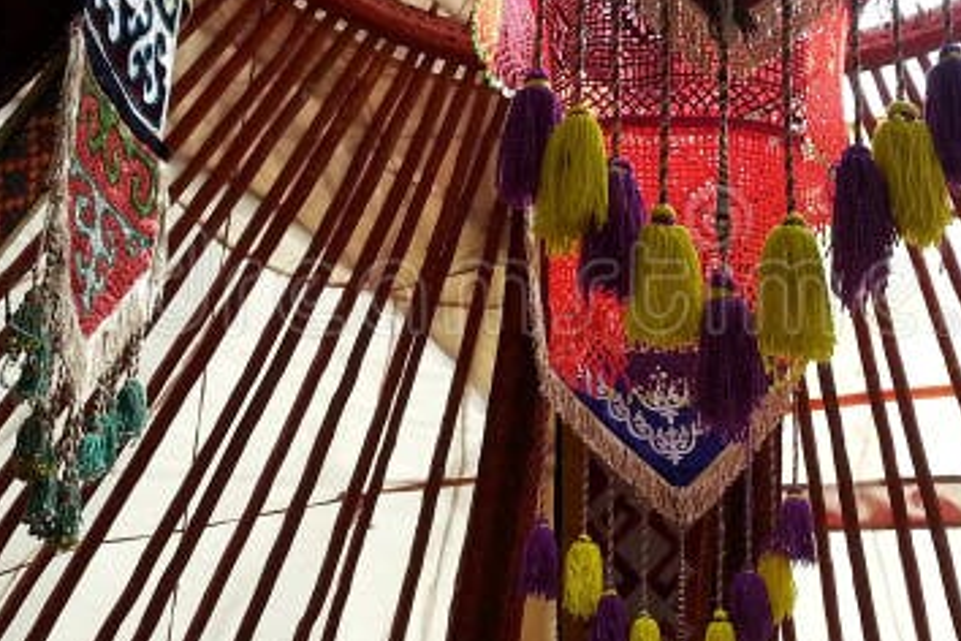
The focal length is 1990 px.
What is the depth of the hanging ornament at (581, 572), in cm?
418.0
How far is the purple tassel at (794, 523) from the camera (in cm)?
437.5
